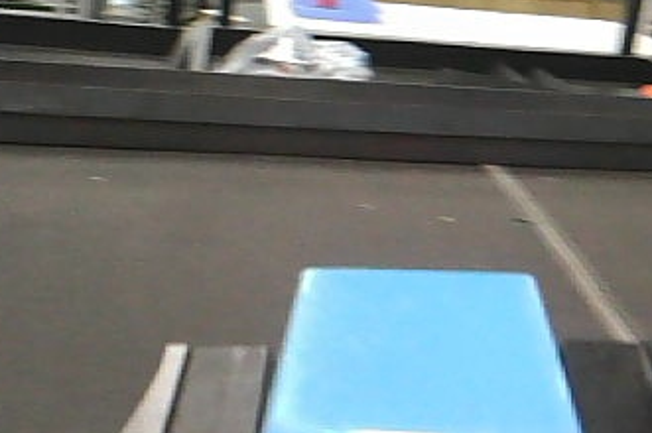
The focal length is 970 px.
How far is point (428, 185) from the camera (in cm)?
117.8
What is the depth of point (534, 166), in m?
1.301
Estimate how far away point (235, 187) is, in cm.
110.1
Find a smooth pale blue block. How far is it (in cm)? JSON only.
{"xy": [404, 365], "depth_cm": 9.9}
